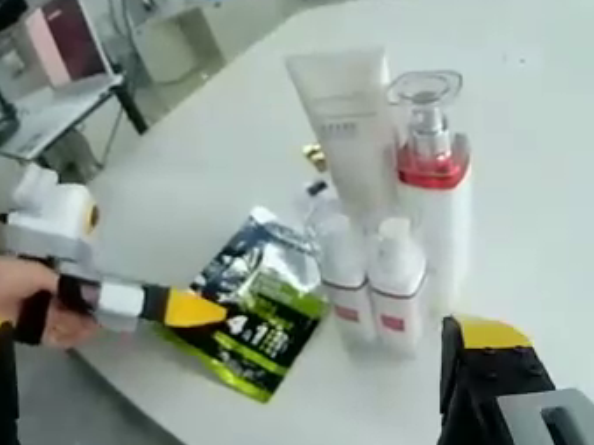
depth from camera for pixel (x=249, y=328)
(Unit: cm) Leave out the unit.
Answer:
30
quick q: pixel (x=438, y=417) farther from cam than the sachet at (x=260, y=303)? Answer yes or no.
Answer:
No.
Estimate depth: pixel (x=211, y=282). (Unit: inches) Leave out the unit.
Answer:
13
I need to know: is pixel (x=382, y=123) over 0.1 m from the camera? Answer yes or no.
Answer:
Yes.
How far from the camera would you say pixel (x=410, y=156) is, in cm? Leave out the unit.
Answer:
19
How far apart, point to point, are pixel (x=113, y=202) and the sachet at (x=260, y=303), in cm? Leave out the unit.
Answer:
36
